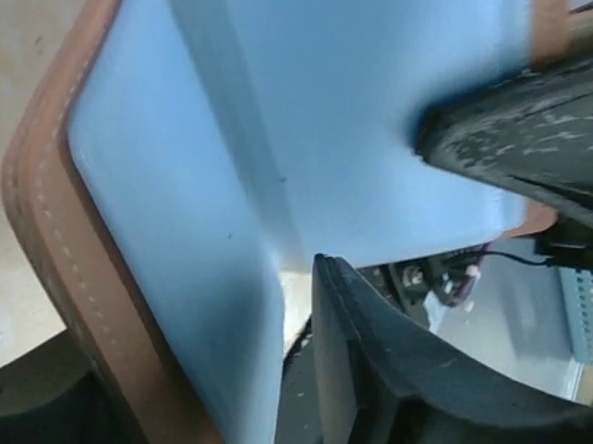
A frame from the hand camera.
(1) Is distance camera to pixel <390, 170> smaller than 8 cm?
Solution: no
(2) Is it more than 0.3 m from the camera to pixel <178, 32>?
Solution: no
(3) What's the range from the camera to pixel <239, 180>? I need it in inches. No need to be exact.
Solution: around 5 in
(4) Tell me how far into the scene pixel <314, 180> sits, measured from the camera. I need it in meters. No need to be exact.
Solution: around 0.15 m
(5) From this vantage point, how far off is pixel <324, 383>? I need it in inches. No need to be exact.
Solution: around 5 in
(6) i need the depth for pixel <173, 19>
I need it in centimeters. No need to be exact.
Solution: around 11 cm
